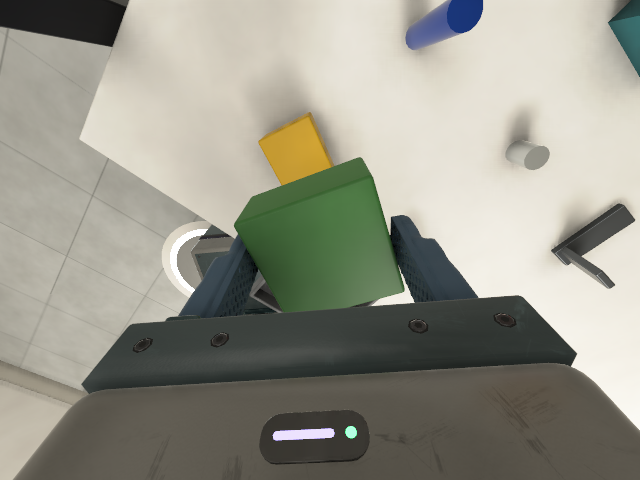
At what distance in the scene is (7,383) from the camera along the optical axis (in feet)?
5.562

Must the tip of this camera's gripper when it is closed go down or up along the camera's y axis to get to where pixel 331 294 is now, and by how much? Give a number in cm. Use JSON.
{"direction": "down", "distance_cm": 3.2}

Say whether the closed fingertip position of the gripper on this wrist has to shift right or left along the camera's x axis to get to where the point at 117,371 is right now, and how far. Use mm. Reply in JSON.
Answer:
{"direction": "left", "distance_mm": 51}

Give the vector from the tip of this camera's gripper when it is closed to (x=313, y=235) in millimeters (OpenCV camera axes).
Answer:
(-6, -1, -29)

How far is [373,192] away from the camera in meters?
0.124

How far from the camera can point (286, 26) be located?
9.13 inches

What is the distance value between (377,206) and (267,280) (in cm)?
6.9

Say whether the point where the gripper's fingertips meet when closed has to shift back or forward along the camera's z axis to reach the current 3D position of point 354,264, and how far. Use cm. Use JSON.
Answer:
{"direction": "back", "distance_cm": 2.1}

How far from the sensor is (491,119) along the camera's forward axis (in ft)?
0.870

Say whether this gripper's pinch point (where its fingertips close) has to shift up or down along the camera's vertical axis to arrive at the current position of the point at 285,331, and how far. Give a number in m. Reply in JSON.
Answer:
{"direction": "down", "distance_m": 0.025}

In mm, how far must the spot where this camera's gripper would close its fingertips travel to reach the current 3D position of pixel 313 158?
108

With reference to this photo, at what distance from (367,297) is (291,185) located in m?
0.075

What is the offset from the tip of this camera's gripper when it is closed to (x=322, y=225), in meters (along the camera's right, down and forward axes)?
(-0.001, -0.005, -0.032)

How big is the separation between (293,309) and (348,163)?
3.44 inches

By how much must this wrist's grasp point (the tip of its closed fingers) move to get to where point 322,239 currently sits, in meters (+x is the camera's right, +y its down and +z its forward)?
(-0.001, 0.001, -0.028)

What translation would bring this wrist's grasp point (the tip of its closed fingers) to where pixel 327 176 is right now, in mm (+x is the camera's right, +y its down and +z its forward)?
(1, -31, -20)

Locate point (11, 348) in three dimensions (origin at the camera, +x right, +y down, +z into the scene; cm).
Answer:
(-187.5, 66.0, 168.1)

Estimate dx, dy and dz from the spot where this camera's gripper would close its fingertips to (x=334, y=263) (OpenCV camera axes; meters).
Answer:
(0.005, 0.014, -0.021)

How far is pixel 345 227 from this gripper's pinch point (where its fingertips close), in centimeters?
3.3

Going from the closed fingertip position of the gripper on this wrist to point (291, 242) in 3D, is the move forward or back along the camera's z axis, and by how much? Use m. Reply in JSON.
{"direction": "back", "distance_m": 0.027}
